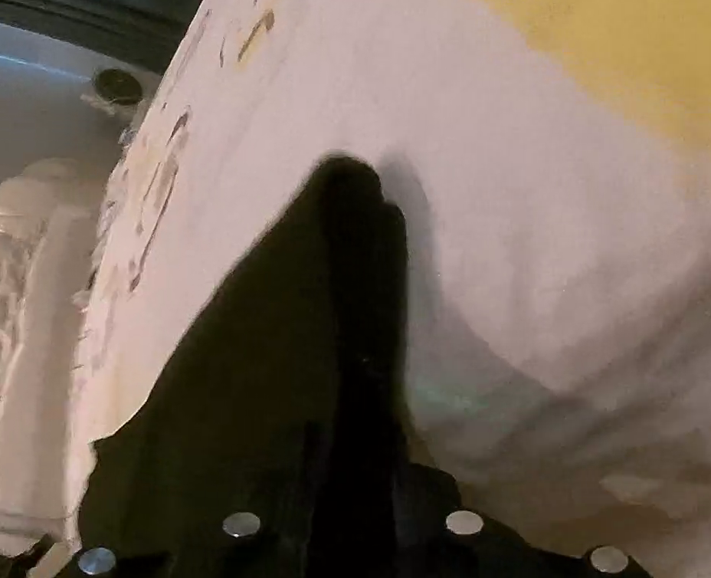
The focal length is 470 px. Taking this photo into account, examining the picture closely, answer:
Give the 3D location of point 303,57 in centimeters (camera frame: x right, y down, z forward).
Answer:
(-2.9, -13.3, 24.5)

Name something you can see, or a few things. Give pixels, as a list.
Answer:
- pants [240, 356]

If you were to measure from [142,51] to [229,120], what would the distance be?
9.844 feet

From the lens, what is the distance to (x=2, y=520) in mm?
909

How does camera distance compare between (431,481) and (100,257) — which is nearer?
(431,481)

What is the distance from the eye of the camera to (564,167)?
0.094m

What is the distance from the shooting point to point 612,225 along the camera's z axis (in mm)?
82

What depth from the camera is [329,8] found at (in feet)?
0.772

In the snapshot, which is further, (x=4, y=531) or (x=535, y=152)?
(x=4, y=531)

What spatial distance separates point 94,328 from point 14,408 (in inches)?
19.25

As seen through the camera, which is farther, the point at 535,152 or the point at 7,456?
the point at 7,456

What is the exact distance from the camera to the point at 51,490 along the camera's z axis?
1.048 m

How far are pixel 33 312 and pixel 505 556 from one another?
1724 millimetres

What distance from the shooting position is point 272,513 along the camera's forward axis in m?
0.080

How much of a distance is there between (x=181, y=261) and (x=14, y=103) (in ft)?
9.773

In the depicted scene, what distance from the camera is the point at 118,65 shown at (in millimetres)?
2589

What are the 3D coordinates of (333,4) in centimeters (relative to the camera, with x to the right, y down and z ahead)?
(-1.2, -16.0, 23.0)

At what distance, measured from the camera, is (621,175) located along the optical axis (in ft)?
0.267
